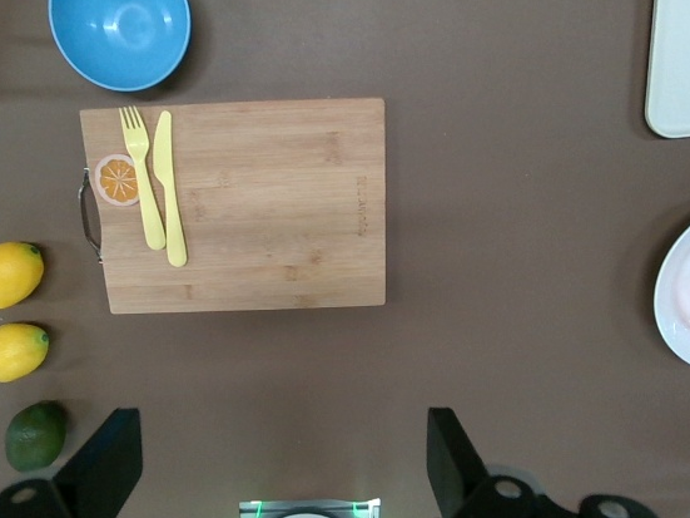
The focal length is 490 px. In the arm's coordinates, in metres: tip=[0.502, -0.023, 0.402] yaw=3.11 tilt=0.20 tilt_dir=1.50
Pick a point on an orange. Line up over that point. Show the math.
Orange: at (115, 178)
Going straight down, the gripper lands at: (308, 191)
Error right in the image: about -0.213 m
Error up in the image: about 0.020 m
Image right, in the arm's axes = (cos(yaw), sin(yaw)) = (cos(3.11), sin(3.11)) = (-1.000, 0.032)
Image up, in the arm's axes = (-sin(yaw), cos(yaw)) = (-0.032, -1.000)
Move = error right * image right + error up * image up = -0.213 * (-1.000, 0.032) + 0.020 * (-0.032, -1.000) = (0.212, -0.027) m
Goal = tip + move = (0.502, -0.023) + (0.212, -0.027) = (0.714, -0.050) m
Length of the move = sqrt(0.212^2 + (-0.027)^2) = 0.214 m
Lined up before the move (within 0.02 m)? 0.214 >= 0.02, so no
